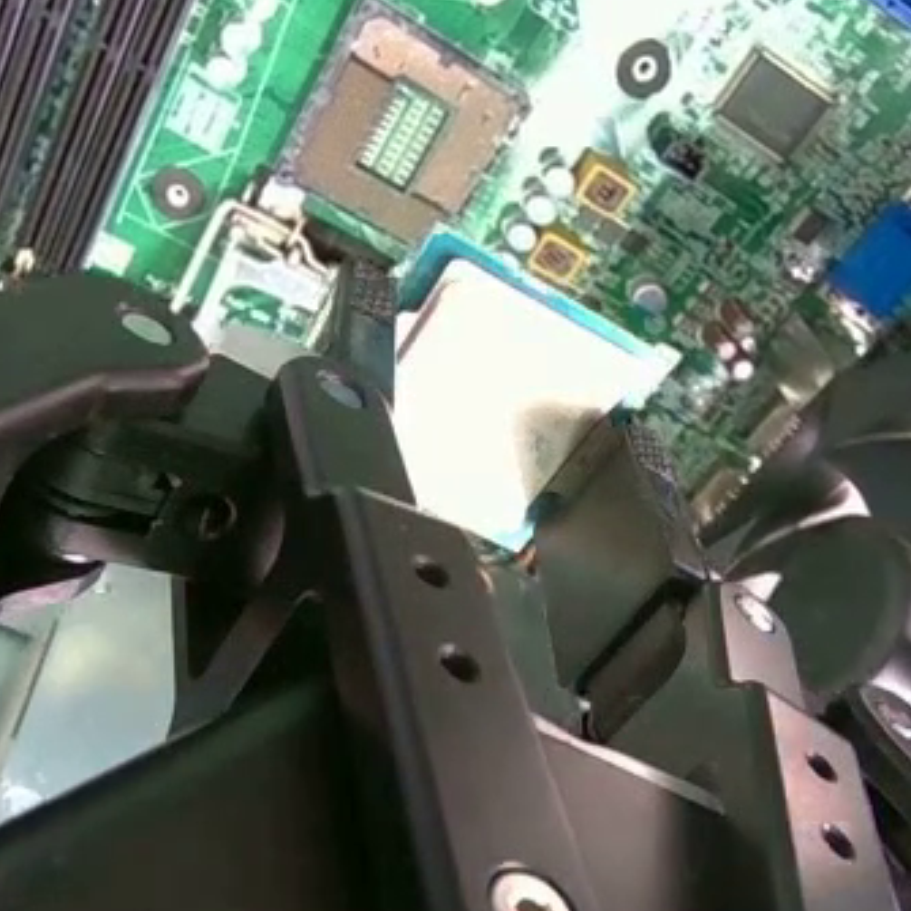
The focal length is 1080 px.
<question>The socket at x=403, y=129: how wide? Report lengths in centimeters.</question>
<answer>Maybe 4.0 cm.</answer>
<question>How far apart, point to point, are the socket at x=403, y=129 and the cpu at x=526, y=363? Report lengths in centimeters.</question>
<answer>My estimate is 11.1 cm.</answer>
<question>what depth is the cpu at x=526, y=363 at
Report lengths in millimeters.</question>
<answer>149 mm from the camera.</answer>
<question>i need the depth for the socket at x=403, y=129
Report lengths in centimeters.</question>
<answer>Depth: 23.4 cm.</answer>
